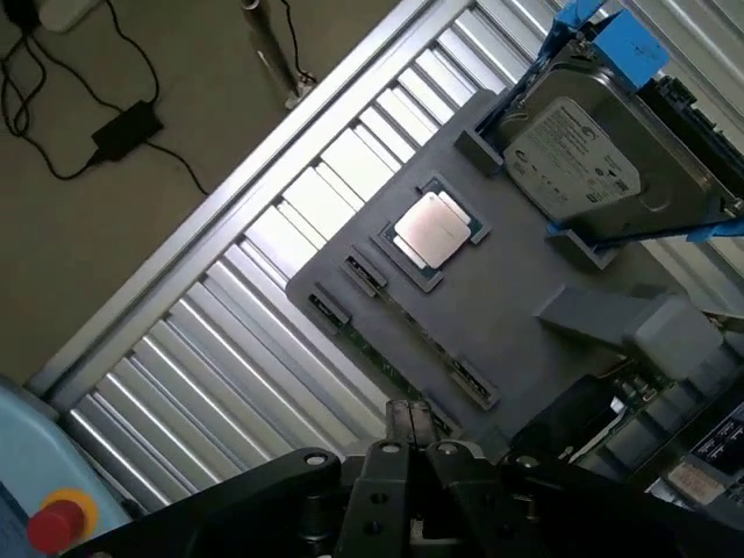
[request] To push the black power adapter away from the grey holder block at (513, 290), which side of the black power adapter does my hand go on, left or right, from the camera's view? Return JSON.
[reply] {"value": "right"}
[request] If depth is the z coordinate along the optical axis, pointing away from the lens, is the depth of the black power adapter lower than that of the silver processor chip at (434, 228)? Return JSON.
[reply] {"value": "no"}
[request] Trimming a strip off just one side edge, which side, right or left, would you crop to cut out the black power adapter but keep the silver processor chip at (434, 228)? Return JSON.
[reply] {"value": "left"}
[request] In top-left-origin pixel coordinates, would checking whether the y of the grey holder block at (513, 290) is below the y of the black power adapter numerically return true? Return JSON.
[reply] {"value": "no"}
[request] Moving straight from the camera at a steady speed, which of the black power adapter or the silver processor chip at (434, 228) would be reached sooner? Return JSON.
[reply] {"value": "the silver processor chip"}
